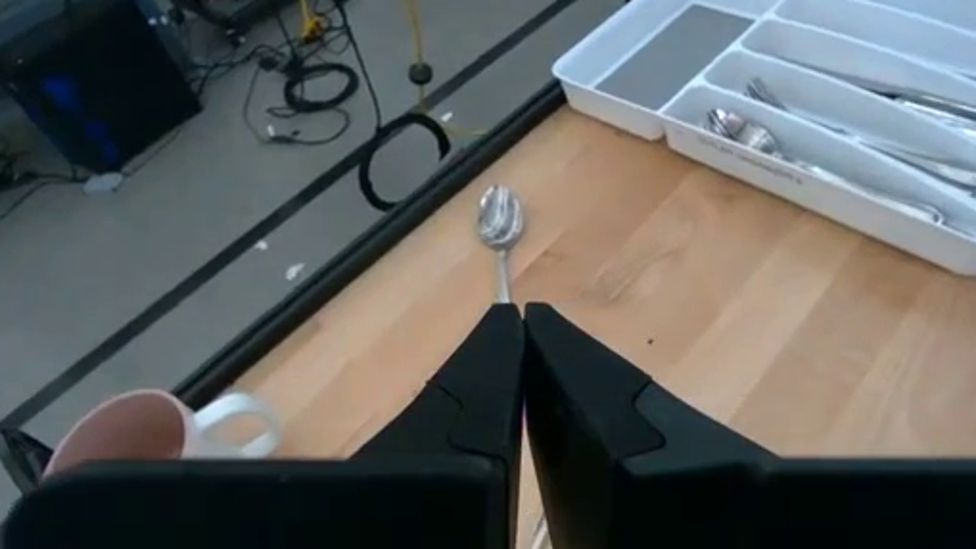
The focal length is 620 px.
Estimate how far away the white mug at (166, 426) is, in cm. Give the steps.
Physical size: about 12.9 cm
Edge pixels: (66, 436), (274, 417)
Apparent size = sqrt((274 - 66)^2 + (436 - 417)^2) = 209 px
Depth = focal length * physical size / apparent size = 620 * 12.9 / 209 = 38.3 cm
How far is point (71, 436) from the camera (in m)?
0.391
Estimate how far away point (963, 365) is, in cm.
38.6
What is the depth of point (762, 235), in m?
0.483
